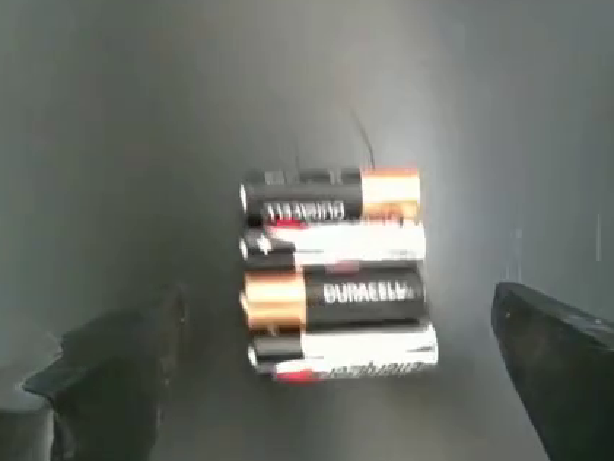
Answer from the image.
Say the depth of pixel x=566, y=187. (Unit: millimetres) 153 millimetres
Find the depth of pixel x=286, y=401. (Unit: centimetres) 13.9 centimetres
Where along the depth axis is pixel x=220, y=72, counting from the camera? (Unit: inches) 5.8 inches
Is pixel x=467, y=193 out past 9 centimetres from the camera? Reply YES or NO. YES
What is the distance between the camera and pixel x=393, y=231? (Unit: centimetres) 13.3 centimetres
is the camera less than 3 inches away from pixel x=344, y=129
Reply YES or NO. NO
